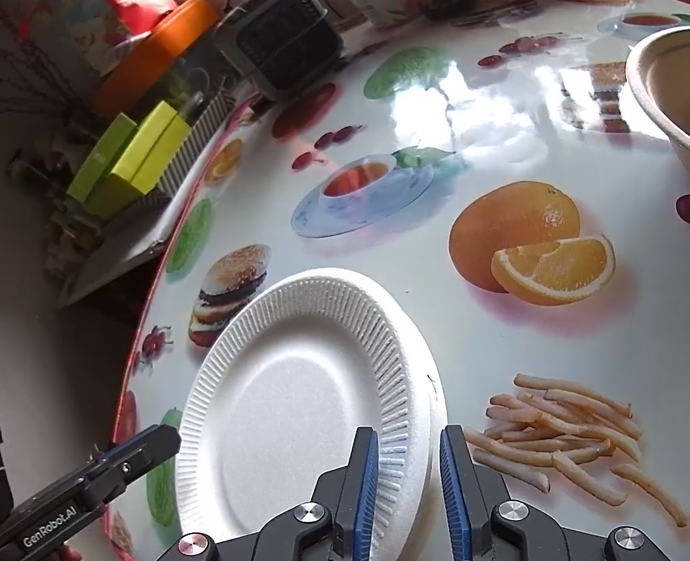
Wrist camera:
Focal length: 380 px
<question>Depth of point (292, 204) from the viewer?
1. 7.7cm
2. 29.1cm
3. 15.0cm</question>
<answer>2</answer>
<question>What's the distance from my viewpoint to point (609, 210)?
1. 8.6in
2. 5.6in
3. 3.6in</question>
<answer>2</answer>
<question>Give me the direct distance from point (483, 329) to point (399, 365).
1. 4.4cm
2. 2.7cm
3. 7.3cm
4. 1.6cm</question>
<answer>1</answer>
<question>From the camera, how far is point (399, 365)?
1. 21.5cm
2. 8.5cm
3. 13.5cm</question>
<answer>3</answer>
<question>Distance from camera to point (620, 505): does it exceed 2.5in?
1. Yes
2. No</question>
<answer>1</answer>
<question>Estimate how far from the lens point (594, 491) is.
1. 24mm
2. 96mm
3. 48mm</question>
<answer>2</answer>
